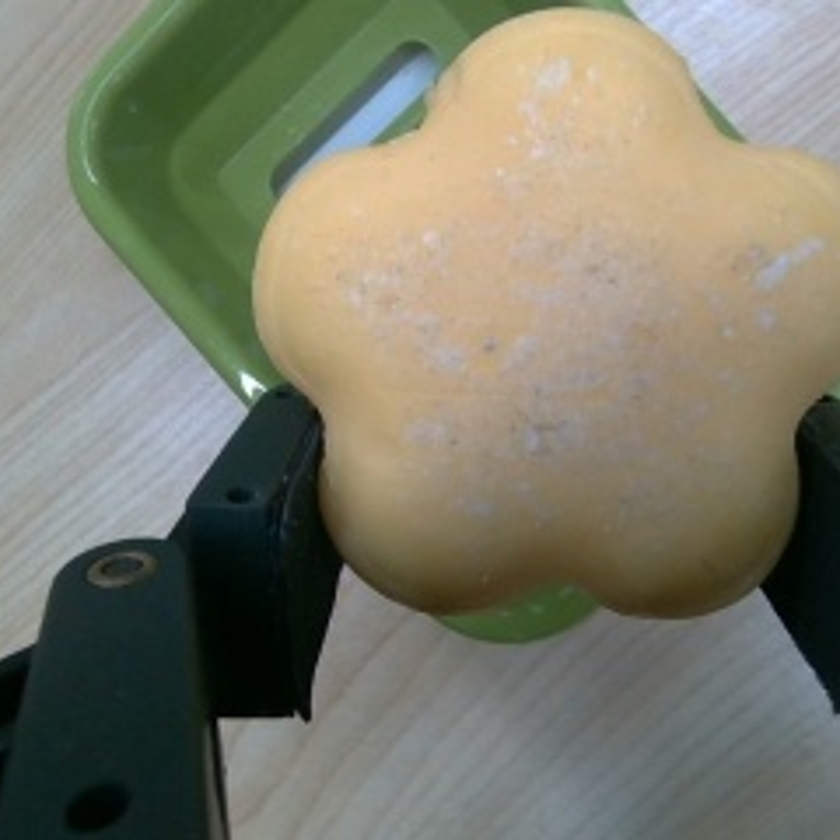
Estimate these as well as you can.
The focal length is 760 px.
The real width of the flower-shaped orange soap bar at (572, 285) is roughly 5.8 cm.
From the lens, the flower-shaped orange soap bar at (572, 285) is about 6.9 cm away.
